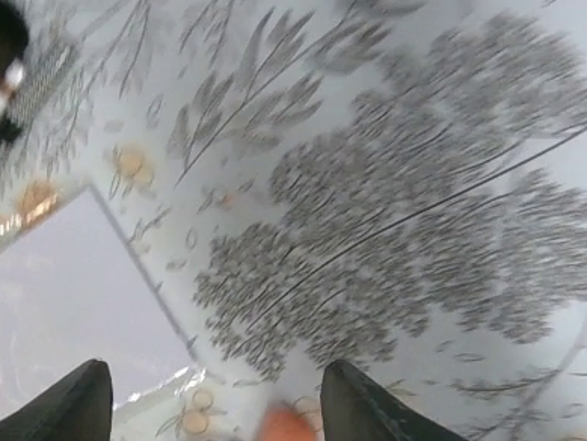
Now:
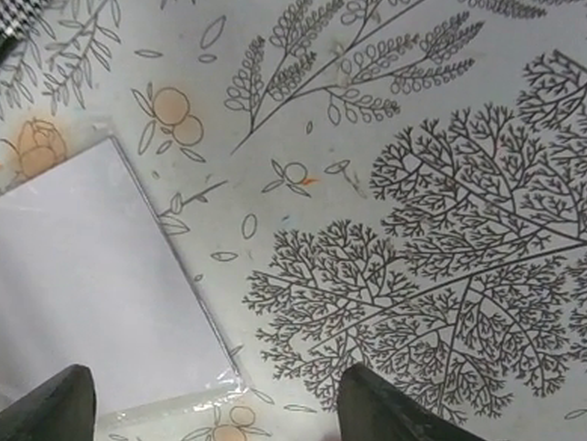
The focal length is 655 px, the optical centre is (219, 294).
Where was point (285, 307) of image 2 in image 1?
[224, 298]
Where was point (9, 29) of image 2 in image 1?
[18, 121]
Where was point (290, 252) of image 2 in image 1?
[222, 254]
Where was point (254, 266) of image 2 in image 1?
[198, 269]
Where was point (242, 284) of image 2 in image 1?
[191, 285]
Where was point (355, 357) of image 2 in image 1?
[279, 330]
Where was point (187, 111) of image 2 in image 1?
[141, 163]
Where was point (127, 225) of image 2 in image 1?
[104, 252]
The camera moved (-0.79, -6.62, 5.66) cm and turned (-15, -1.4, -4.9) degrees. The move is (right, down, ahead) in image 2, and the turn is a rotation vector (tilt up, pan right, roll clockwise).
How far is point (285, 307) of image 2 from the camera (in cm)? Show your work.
Match in image 1: (224, 298)
Lens distortion: small
Without the rotation = (224, 298) rotated by (15, 1.4, 4.9) degrees = (248, 124)
Shift in y = 124 - 307 = -183 px
Pixels from centre = 124 - 294 = -170 px
Depth = (focal length * move down - pixels from centre * move ahead) / shift = (655 * (-6.62) - (-170) * 5.66) / (-183) = (-4336.1 - (-962.2)) / (-183) = -3373.9 / (-183) = 18.4 cm
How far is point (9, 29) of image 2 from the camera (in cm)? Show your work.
Match in image 1: (18, 121)
Lens distortion: small
Without the rotation = (18, 121) rotated by (15, 1.4, 4.9) degrees = (38, -97)
Shift in y = -97 - 29 = -126 px
Pixels from centre = -97 - 294 = -391 px
Depth = (focal length * move down - pixels from centre * move ahead) / shift = (655 * (-6.62) - (-391) * 5.66) / (-126) = (-4336.1 - (-2213.06)) / (-126) = -2123.04 / (-126) = 16.8 cm
